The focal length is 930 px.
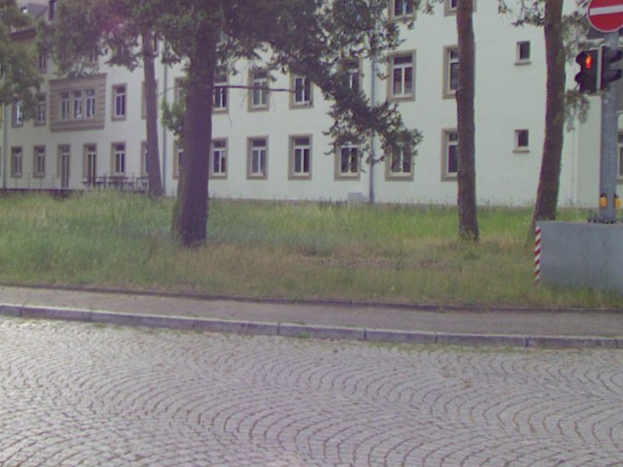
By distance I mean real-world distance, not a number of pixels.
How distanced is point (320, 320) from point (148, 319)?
1.97m

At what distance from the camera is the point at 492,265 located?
1642cm

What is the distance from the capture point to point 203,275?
1310 cm

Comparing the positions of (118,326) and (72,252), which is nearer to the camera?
(118,326)

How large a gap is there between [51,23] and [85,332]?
16.1 ft

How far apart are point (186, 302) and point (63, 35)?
12.7 ft

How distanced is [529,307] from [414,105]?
1242 inches

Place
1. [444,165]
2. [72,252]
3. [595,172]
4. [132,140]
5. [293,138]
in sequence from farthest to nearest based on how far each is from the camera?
[132,140] → [293,138] → [444,165] → [595,172] → [72,252]

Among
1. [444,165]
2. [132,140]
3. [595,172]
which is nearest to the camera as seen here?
[595,172]

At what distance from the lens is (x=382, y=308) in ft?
39.1

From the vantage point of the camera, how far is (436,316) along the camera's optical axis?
11.5 m

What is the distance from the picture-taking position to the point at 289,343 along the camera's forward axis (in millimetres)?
9500

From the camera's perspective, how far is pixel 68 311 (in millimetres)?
10952

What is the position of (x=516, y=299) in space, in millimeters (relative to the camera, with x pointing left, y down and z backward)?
(-2541, 791, -12580)

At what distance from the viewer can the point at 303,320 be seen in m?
10.7

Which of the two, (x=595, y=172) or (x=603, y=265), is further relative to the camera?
(x=595, y=172)

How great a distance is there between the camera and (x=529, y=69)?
1566 inches

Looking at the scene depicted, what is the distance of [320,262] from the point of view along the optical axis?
53.9 ft

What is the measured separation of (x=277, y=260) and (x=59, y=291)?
4.39m

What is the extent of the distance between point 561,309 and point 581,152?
90.3ft

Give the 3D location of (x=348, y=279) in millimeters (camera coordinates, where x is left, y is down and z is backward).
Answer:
(-461, 610, -13342)

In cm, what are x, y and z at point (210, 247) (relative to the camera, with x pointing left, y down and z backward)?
(193, 26, -1762)

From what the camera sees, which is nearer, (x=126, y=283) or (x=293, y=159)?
(x=126, y=283)
